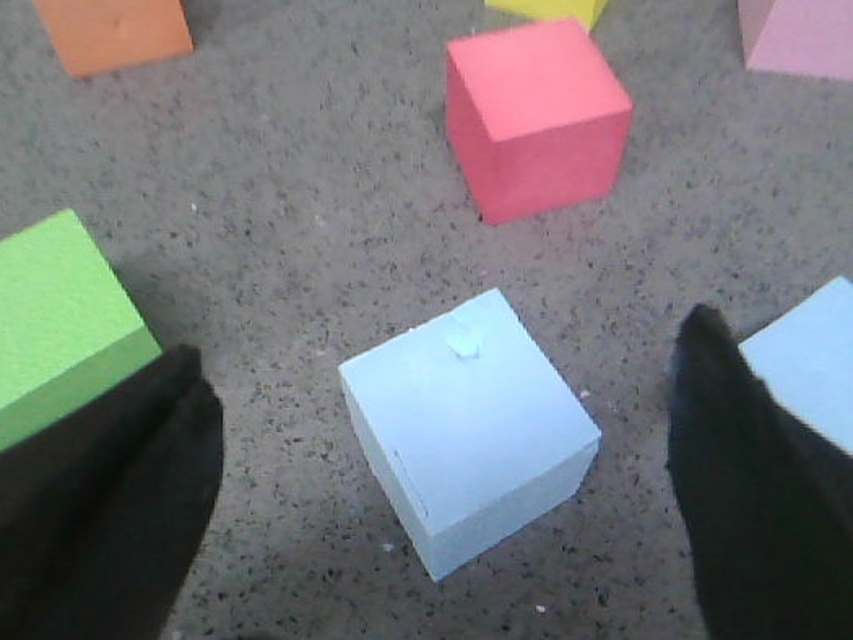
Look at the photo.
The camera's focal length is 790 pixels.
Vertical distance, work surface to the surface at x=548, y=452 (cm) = 6
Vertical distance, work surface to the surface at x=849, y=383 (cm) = 7
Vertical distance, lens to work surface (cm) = 29
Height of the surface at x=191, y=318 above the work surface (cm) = 0
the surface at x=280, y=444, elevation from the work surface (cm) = 0
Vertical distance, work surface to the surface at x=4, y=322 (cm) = 6
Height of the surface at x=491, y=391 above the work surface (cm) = 6
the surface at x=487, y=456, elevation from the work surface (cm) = 6
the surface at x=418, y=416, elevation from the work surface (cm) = 6
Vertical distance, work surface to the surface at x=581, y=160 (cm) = 3
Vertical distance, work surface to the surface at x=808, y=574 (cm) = 21
